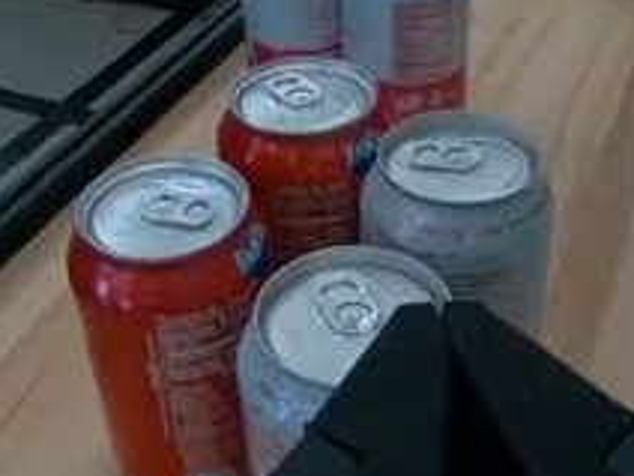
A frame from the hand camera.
Question: Estimate the real-world distance between the spot at column 578, row 309 and the spot at column 154, row 381. [millimetres] Answer in a sentence.
Answer: Measured point to point, the spot at column 578, row 309 and the spot at column 154, row 381 are 212 mm apart.

Question: the spot at column 154, row 381 vs the spot at column 578, row 309, which is further away
Answer in a sentence.
Answer: In this photo, of the spot at column 154, row 381 and the spot at column 578, row 309, the more distant one is the spot at column 578, row 309.

Question: the spot at column 109, row 303 further from lens than the spot at column 581, row 447
True or false?
Answer: true

Question: Does the spot at column 151, row 124 lie beyond 700 mm of the camera? True or false?
Answer: false

Question: how far away is the spot at column 151, row 124 from the spot at column 581, row 447
[millimetres] Answer in a sentence.
Answer: A string stretched from the spot at column 581, row 447 to the spot at column 151, row 124 would measure 522 mm.

